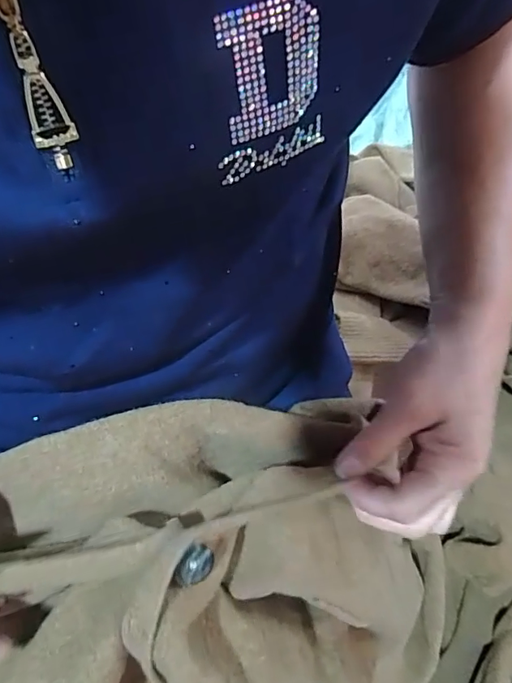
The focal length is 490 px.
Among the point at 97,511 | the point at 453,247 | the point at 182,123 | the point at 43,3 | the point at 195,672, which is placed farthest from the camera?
the point at 453,247

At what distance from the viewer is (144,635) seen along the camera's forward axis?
21.9 centimetres

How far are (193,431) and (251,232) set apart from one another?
0.135 metres

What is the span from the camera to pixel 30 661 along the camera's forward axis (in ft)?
0.753

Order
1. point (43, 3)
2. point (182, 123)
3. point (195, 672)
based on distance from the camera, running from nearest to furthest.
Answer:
point (43, 3), point (182, 123), point (195, 672)

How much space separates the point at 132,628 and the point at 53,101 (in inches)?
8.83

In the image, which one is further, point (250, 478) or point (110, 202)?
point (250, 478)

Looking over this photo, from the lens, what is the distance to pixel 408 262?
24.17 inches

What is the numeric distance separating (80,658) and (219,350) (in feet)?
0.584

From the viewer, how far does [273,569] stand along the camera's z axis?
27.5 cm

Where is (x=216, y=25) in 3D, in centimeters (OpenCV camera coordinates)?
(-1.4, -9.9, 16.1)

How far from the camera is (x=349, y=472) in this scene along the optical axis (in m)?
0.294

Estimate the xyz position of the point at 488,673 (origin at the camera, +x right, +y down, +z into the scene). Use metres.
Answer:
(0.240, 0.350, 0.514)

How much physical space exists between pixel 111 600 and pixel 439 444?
0.642ft

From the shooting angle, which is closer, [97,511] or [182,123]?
[182,123]

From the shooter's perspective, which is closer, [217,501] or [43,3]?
[43,3]

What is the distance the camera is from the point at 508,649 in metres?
0.507

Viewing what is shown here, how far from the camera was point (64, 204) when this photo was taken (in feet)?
0.552

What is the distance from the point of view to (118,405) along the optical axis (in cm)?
28.5

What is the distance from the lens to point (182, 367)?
0.286 metres

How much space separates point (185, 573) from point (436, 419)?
15.7cm

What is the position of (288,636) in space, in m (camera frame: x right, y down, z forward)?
(0.019, 0.184, 0.295)

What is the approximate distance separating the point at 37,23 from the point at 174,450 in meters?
0.222
